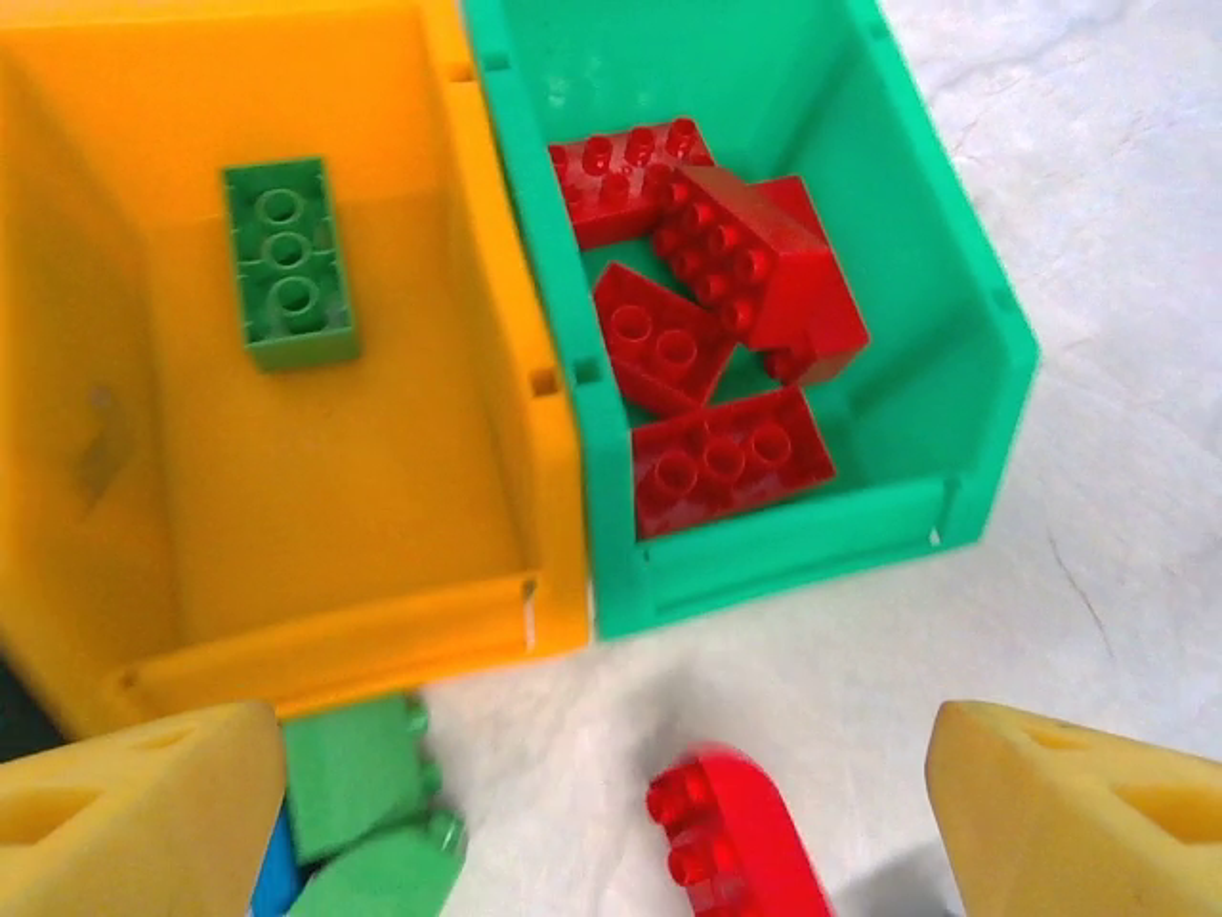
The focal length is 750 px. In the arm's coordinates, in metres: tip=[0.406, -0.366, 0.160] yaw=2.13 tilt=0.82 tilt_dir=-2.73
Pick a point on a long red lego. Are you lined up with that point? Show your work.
Long red lego: at (613, 176)
Going straight down, the gripper lands at: (531, 740)
Error right in the picture ≈ 0.022 m
Error up in the picture ≈ 0.178 m
Picture right, in the arm's axes = (cos(yaw), sin(yaw)) = (cos(2.13), sin(2.13)) = (-0.531, 0.848)
Picture up, in the arm's axes = (-sin(yaw), cos(yaw)) = (-0.848, -0.531)
Move = error right × picture right + error up × picture up = 0.022 × (-0.531, 0.848) + 0.178 × (-0.848, -0.531) = (-0.163, -0.076) m
Target = tip + move = (0.406, -0.366) + (-0.163, -0.076) = (0.243, -0.442) m
Length of the move = √((-0.163)² + (-0.076)²) = 0.180 m
Lined up (within 0.02 m)? 0.180 ≥ 0.02, so no
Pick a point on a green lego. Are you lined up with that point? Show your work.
Green lego: at (298, 323)
Going straight down, the gripper lands at: (531, 740)
Error right in the picture ≈ -0.073 m
Error up in the picture ≈ 0.117 m
Picture right, in the arm's axes = (cos(yaw), sin(yaw)) = (cos(2.13), sin(2.13)) = (-0.531, 0.848)
Picture up, in the arm's axes = (-sin(yaw), cos(yaw)) = (-0.848, -0.531)
Move = error right × picture right + error up × picture up = -0.073 × (-0.531, 0.848) + 0.117 × (-0.848, -0.531) = (-0.060, -0.124) m
Target = tip + move = (0.406, -0.366) + (-0.060, -0.124) = (0.346, -0.490) m
Length of the move = √((-0.060)² + (-0.124)²) = 0.138 m
Lined up (within 0.02 m)? 0.138 ≥ 0.02, so no
